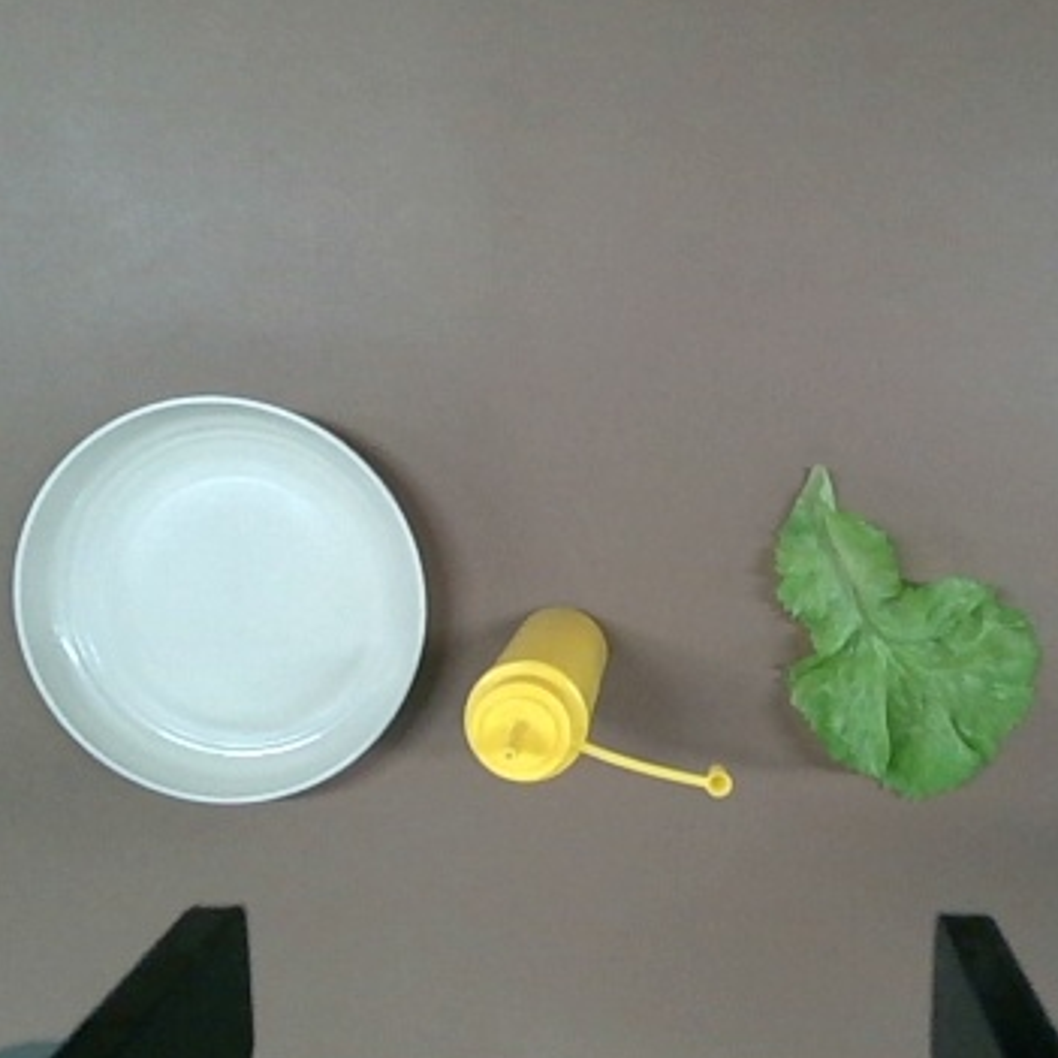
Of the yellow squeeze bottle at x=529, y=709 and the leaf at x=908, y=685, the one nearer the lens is the yellow squeeze bottle.
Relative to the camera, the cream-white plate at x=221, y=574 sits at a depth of 0.578 metres.
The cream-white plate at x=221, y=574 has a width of 0.196 metres.
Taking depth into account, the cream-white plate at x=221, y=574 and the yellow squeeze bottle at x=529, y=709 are 0.230 metres apart.
